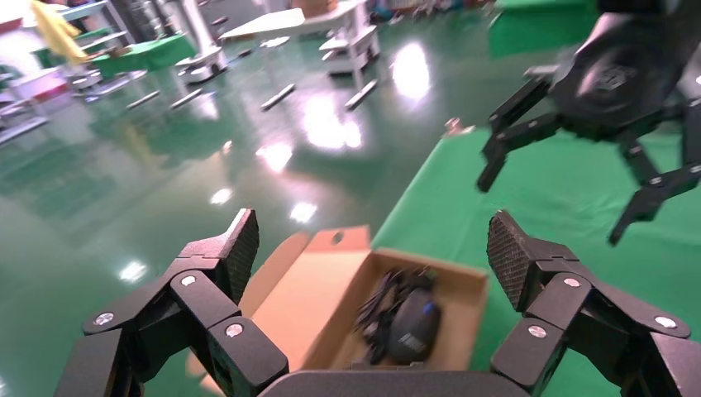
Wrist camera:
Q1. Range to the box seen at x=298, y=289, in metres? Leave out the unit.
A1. 0.603

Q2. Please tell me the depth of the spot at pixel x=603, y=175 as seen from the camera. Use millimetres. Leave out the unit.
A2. 666

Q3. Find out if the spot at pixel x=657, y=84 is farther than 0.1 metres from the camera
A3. Yes.

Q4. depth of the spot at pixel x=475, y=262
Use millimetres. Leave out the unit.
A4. 580

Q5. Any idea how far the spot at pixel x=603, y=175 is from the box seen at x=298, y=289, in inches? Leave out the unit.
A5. 23.5

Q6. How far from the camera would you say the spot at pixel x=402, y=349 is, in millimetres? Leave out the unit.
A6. 465

